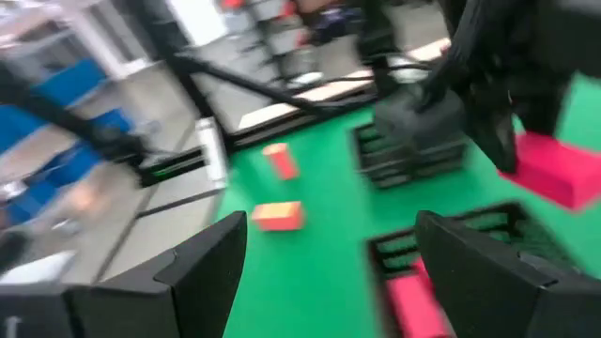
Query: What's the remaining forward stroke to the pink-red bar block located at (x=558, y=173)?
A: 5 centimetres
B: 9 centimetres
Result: B: 9 centimetres
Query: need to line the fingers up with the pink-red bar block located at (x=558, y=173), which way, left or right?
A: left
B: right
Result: B: right
